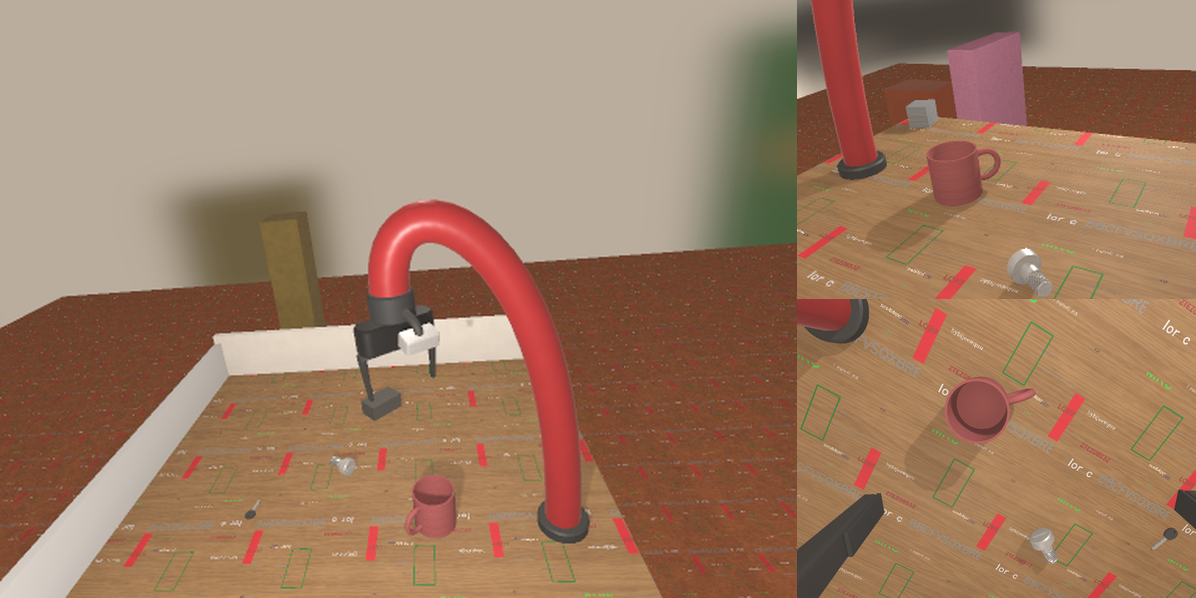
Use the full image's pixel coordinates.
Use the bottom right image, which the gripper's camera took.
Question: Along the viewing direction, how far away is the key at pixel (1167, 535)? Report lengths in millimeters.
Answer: 456

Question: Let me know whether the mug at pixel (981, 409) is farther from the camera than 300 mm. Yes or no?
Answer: Yes

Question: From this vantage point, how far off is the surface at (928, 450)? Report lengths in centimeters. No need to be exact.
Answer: 43

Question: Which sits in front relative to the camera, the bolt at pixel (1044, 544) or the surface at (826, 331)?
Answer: surface at (826, 331)

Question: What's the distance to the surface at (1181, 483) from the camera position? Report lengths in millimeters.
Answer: 433

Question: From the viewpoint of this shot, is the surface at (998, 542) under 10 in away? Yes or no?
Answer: No

